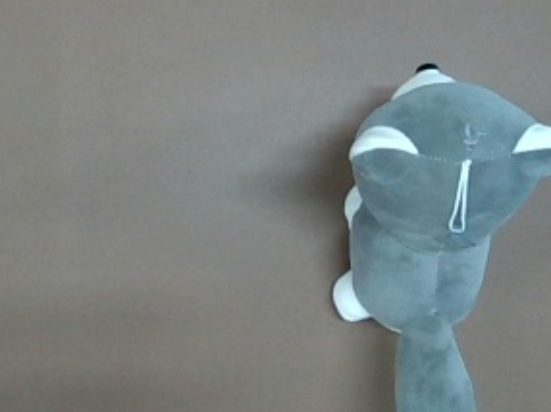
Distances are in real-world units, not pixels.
### Please estimate how far pixel (228,411) lies from pixel (291,278).
12.1 cm.

### i need the depth for pixel (291,278)
61.6 cm.

### need distance pixel (104,324) to pixel (22,51)
23.5 cm.

### Depth to pixel (104,324), please.
60.4 cm.

### distance camera pixel (532,110)
63.1 cm.

